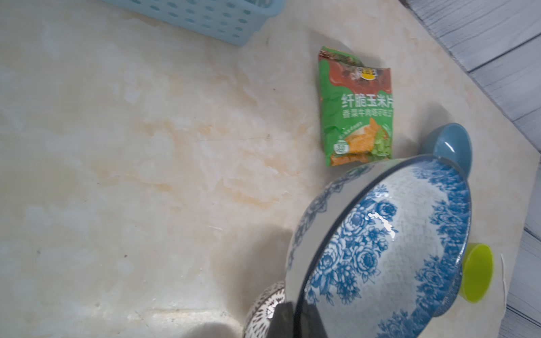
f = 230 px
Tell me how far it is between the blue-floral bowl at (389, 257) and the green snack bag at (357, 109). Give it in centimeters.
Approx. 20.2 cm

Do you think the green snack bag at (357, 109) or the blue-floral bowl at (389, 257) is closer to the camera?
The blue-floral bowl

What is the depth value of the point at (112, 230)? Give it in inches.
Approx. 9.3 in

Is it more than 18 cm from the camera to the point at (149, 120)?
Yes

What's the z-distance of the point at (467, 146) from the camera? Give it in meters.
Approx. 0.393 m

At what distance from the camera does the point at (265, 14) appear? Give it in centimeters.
Approx. 20.0 cm

